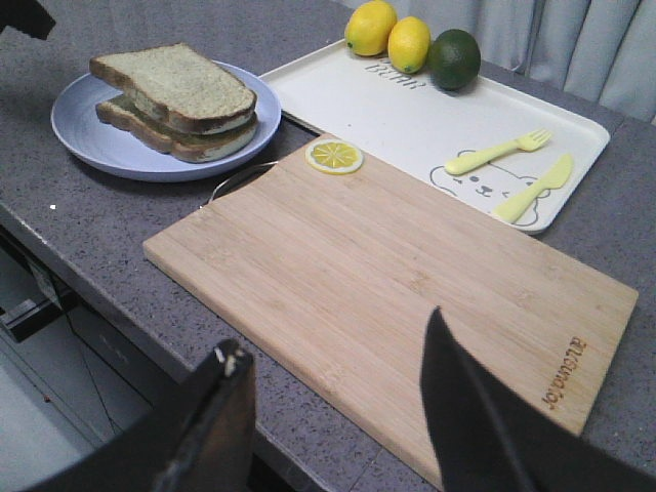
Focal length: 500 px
- Please estimate the fingertips' distance from the wooden board at pixel (379,278).
a) 581 millimeters b) 283 millimeters
- b
